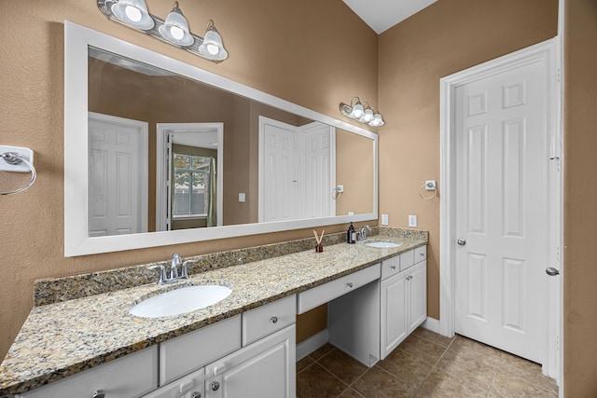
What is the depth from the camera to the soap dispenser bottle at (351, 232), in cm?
224.4
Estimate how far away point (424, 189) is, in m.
2.334
